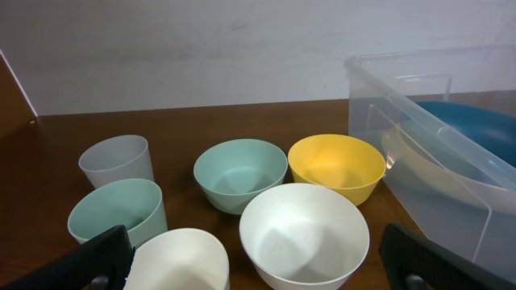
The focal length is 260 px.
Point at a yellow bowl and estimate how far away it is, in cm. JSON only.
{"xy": [335, 162], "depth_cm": 39.0}
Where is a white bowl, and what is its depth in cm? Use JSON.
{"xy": [305, 232], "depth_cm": 28.3}
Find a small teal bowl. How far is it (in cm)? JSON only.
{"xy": [240, 167], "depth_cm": 39.3}
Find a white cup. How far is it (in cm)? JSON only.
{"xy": [124, 150], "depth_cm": 34.0}
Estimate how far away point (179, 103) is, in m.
0.62
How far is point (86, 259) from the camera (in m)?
0.07
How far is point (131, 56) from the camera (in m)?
0.57
